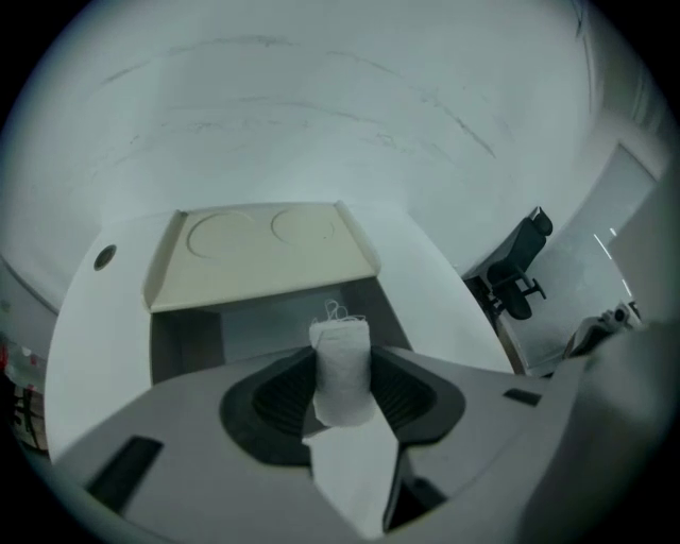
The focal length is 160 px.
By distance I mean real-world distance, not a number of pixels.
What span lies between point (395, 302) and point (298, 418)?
20.1cm

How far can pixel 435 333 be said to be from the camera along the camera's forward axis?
0.736ft

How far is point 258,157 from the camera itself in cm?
22.5

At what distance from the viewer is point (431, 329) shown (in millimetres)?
226

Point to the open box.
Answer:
(261, 250)

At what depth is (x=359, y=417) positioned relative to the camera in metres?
0.09

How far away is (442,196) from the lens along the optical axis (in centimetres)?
43.6

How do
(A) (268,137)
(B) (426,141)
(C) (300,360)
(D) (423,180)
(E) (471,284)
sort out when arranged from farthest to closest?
1. (E) (471,284)
2. (D) (423,180)
3. (B) (426,141)
4. (A) (268,137)
5. (C) (300,360)

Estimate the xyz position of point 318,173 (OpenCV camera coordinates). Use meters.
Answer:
(-0.047, -0.196, 0.289)

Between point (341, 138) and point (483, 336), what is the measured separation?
0.48 metres

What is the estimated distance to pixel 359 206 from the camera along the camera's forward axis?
38.0 centimetres

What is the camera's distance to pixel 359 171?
312mm

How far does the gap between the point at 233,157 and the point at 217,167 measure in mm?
33

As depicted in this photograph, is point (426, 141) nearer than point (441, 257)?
Yes

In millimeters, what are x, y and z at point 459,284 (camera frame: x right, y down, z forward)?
(281, 31, 332)

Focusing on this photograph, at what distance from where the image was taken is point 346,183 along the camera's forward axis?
326 millimetres

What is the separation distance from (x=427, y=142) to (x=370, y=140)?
0.15m

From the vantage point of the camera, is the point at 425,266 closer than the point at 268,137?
No
